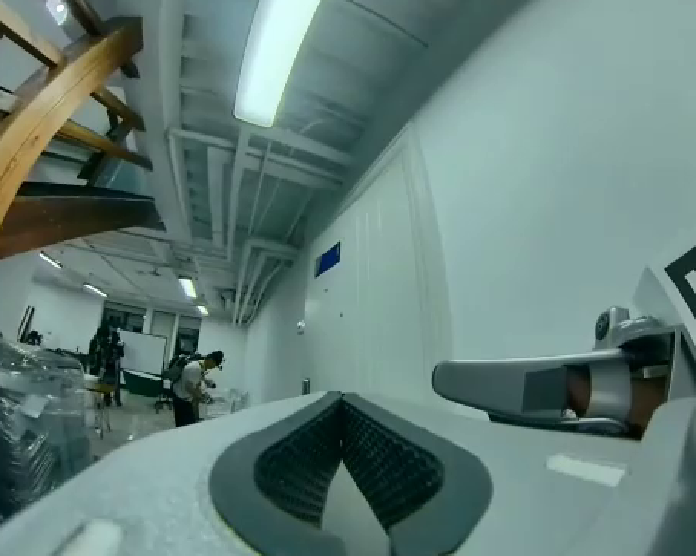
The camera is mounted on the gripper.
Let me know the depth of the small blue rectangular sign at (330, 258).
about 120 cm
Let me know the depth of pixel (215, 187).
about 133 cm
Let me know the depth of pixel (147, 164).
about 106 cm
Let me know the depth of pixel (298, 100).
about 104 cm
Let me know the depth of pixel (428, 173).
about 69 cm
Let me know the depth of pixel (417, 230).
about 69 cm
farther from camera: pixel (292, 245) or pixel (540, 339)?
pixel (292, 245)
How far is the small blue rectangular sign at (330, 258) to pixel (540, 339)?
about 98 cm
